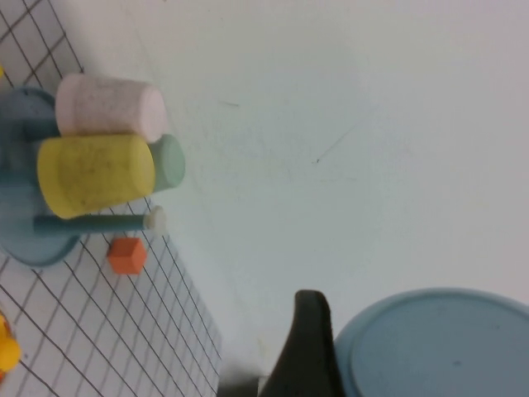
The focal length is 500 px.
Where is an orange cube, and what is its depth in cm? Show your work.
Location: (126, 255)
Edges: (107, 254), (145, 257)
Span in the image = √((145 - 107)² + (257 - 254)²) = 38 px
Physical span ≈ 5.5 cm
Depth = focal length · physical span / span in the image = 500 · 5.5 / 38 = 72.4 cm
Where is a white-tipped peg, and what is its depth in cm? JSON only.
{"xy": [108, 220], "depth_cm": 56.1}
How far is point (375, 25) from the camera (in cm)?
62.6
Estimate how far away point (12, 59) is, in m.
0.574
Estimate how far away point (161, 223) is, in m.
0.559
